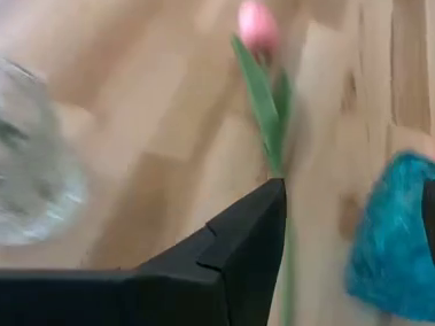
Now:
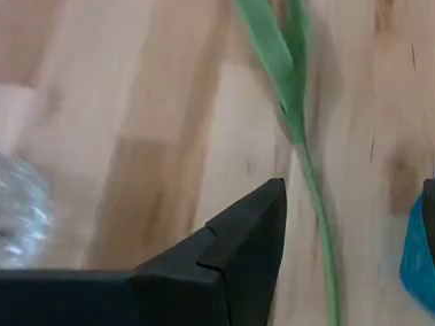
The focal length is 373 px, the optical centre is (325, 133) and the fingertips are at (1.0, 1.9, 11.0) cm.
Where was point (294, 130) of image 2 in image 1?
[272, 165]
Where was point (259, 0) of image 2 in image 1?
[260, 74]
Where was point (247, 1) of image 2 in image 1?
[251, 73]
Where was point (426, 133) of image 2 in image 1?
[372, 180]
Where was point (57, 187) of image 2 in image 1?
[88, 178]
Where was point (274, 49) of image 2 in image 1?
[266, 106]
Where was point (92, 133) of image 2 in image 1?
[123, 146]
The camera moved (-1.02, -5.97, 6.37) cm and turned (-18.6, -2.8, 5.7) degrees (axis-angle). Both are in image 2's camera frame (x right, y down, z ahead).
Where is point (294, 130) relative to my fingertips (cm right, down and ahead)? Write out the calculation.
Match in image 1: (272, 165)
Lens distortion: small
Corrected for the turn = (272, 165) rotated by (18.6, 2.8, -5.7) degrees = (287, 47)
Parallax in y = 47 − 130 = -83 px
Pixels from centre = 47 − 133 = -86 px
Depth = (focal length × move down − pixels from centre × move ahead) ÷ parallax = (373 × (-5.97) − (-86) × 6.37) ÷ (-83) = (-2226.81 − (-547.82)) ÷ (-83) = -1678.99 ÷ (-83) = 20.2 cm
Right of the camera = (x − centre x) × depth ÷ focal length = (294 − 325) × 20.2 ÷ 373 = -1.7 cm
Down from the camera = (y − centre y) × depth ÷ focal length = (130 − 133) × 20.2 ÷ 373 = -0.2 cm
From the fingertips = (right, down, depth) − fingertips = (-1.7, -0.2, 20.2) − (1.0, 1.9, 11.0) = (-2.7, -2.1, 9.2) cm
Would closing now pinch that exact spot? no
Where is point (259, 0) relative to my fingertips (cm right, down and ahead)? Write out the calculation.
Match in image 1: (260, 74)
Lens distortion: small
Corrected for the turn = (260, 74) rotated by (18.6, 2.8, -5.7) degrees = (260, -54)
Parallax in y = -54 − 0 = -54 px
Pixels from centre = -54 − 133 = -187 px
Depth = (focal length × move down − pixels from centre × move ahead) ÷ parallax = (373 × (-5.97) − (-187) × 6.37) ÷ (-54) = (-2226.81 − (-1191.19)) ÷ (-54) = -1035.62 ÷ (-54) = 19.2 cm
Right of the camera = (x − centre x) × depth ÷ focal length = (259 − 325) × 19.2 ÷ 373 = -3.4 cm
Down from the camera = (y − centre y) × depth ÷ focal length = (0 − 133) × 19.2 ÷ 373 = -6.8 cm
From the fingertips = (right, down, depth) − fingertips = (-3.4, -6.8, 19.2) − (1.0, 1.9, 11.0) = (-4.4, -8.7, 8.2) cm
Would closing now pinch that exact spot? no
